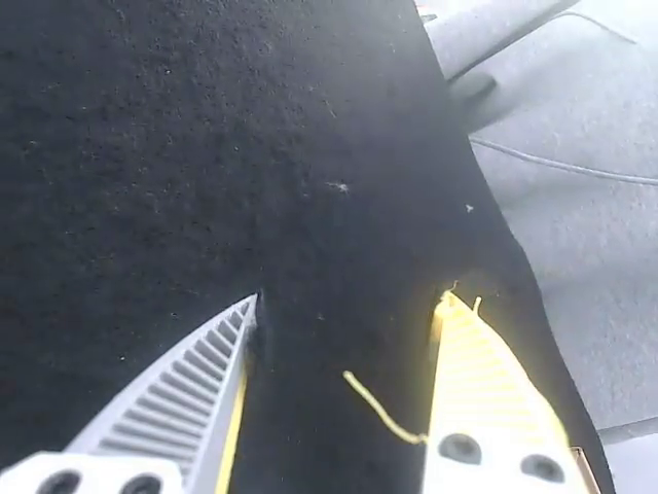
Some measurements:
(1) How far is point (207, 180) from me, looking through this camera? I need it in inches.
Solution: 7.9 inches.
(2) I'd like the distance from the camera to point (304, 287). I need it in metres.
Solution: 0.222 metres.
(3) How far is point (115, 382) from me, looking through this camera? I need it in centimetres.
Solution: 15.0 centimetres.
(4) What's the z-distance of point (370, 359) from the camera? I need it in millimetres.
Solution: 241 millimetres.
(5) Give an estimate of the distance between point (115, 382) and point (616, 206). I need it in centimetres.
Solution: 49.4 centimetres.
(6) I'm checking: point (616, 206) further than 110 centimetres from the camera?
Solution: No.
